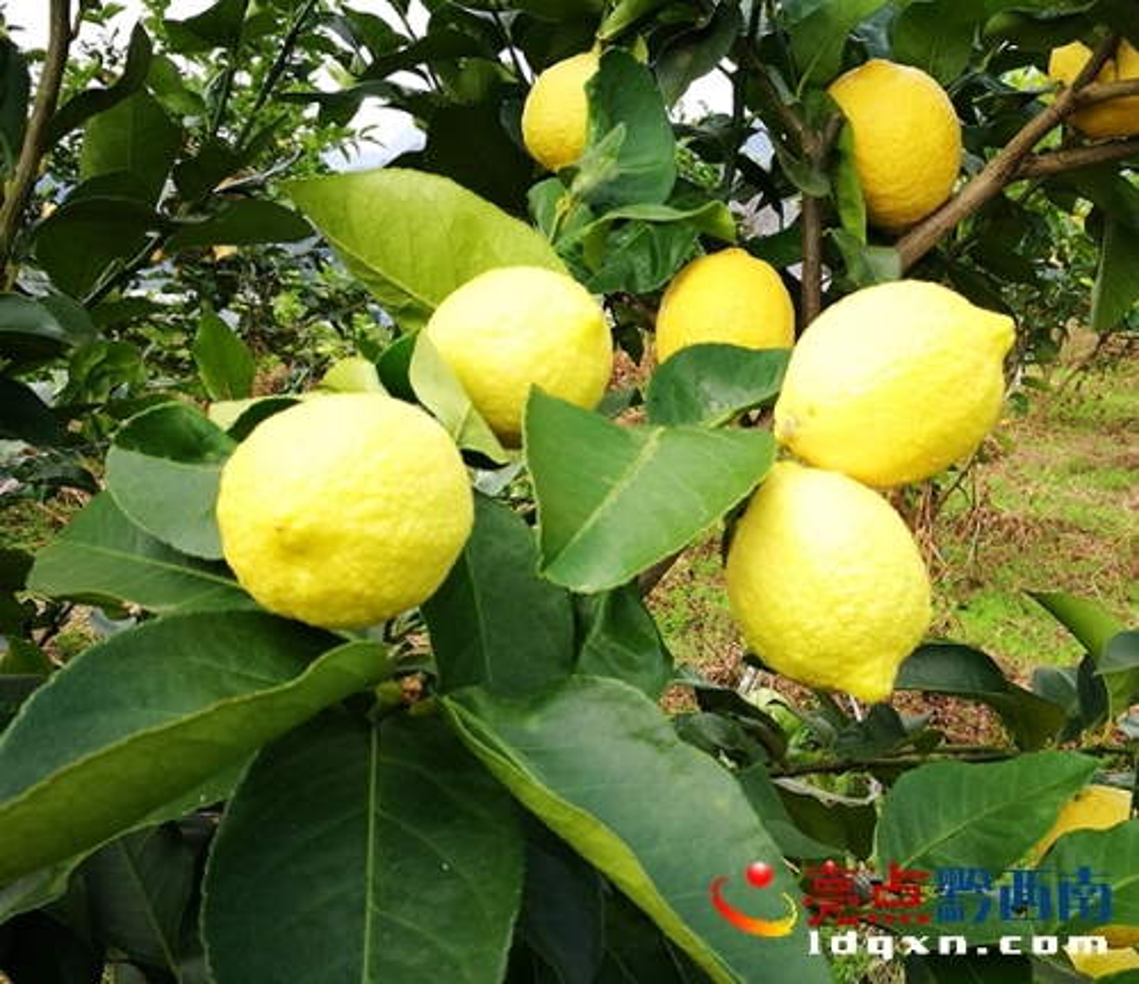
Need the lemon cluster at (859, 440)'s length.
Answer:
The longest side of the lemon cluster at (859, 440) is approximately 12.0cm.
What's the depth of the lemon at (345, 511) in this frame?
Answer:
The depth of the lemon at (345, 511) is 43.9cm.
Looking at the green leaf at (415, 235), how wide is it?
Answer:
The estimated width of the green leaf at (415, 235) is 4.7cm.
